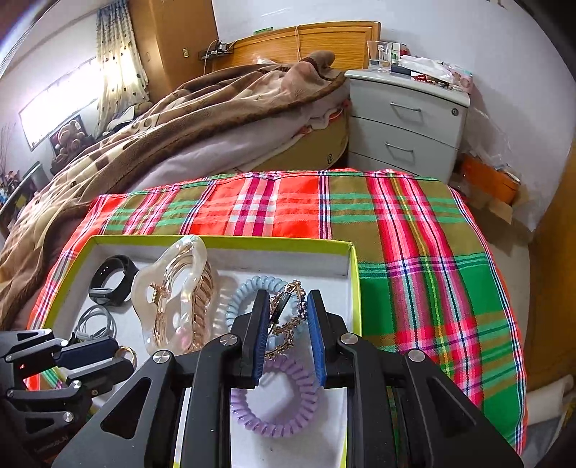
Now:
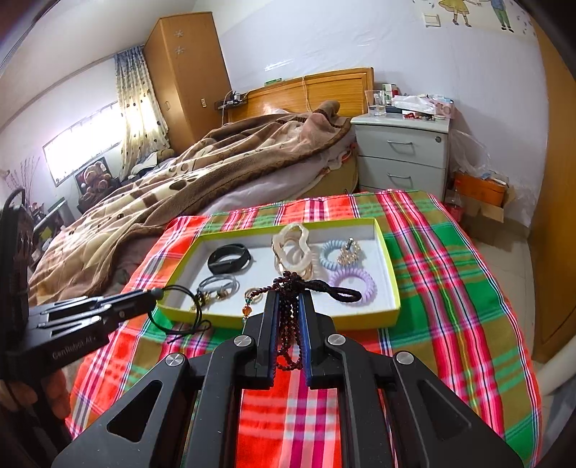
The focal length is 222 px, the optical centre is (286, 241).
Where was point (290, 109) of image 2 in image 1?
[279, 60]
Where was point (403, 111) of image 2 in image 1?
[413, 72]
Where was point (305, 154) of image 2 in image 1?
[279, 107]
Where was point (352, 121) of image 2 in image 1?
[346, 73]
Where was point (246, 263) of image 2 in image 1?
[131, 293]
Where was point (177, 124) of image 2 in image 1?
[157, 76]
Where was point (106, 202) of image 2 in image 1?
[73, 164]
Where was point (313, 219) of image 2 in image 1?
[245, 215]
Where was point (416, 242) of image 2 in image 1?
[427, 298]
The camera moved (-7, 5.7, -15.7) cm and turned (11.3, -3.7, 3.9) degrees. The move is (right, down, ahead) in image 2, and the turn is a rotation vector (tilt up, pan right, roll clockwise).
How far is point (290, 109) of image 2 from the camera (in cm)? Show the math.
Same point in image 1: (279, 60)
Lens distortion: too large to triangulate
Depth ≈ 140.5 cm
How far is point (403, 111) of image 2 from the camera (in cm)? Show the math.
Same point in image 1: (413, 72)
Lens distortion: too large to triangulate
Depth ≈ 75.4 cm
